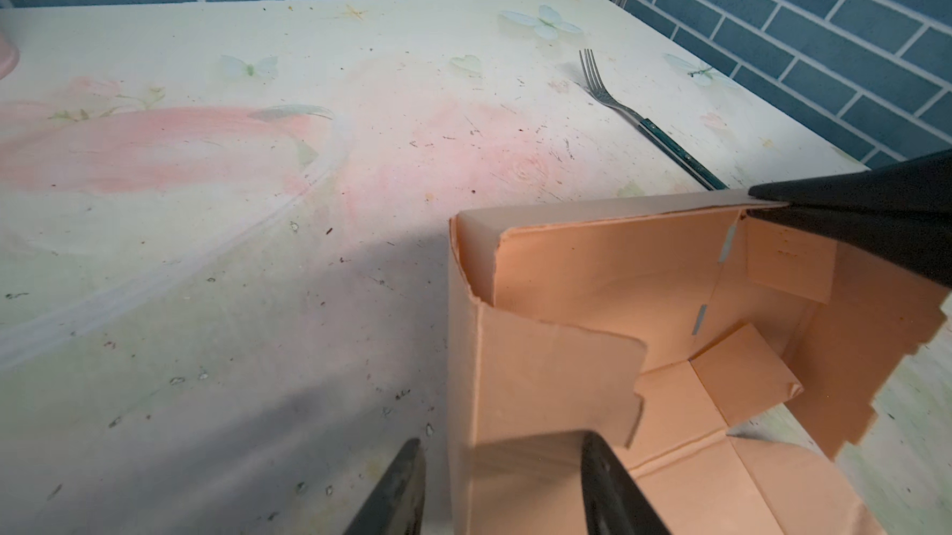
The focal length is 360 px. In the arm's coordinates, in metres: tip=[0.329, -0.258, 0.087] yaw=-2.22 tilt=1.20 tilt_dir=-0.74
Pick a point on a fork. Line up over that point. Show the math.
Fork: pixel (688, 163)
Where the gripper would land: (452, 504)
Error right in the picture ≈ 0.207 m
Error up in the picture ≈ 0.264 m
Picture right, in the arm's axes = (cos(yaw), sin(yaw)) = (cos(-2.22), sin(-2.22)) = (-0.605, -0.797)
Picture up, in the arm's axes = (-sin(yaw), cos(yaw)) = (0.797, -0.605)
Move = error right · picture right + error up · picture up = 0.207 · (-0.605, -0.797) + 0.264 · (0.797, -0.605) = (0.085, -0.325) m
Goal = tip + move = (0.329, -0.258) + (0.085, -0.325) = (0.414, -0.583) m
Distance to move = √(0.085² + (-0.325)²) = 0.336 m
Already lined up (within 0.02 m)? 0.336 ≥ 0.02, so no
